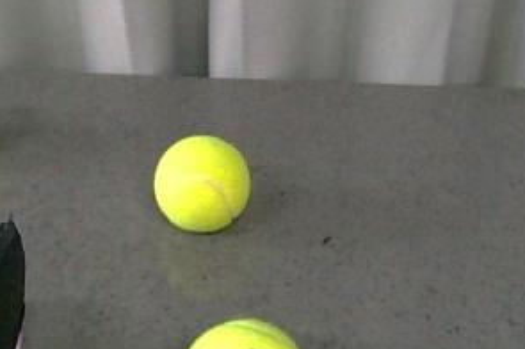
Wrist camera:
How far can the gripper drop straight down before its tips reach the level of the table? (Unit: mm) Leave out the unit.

276

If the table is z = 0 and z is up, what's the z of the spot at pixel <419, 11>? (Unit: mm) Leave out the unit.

79

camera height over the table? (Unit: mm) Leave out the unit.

345

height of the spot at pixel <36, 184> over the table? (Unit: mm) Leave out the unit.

0

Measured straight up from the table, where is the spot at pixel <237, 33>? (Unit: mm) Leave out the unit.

53

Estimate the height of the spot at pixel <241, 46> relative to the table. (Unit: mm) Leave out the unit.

38

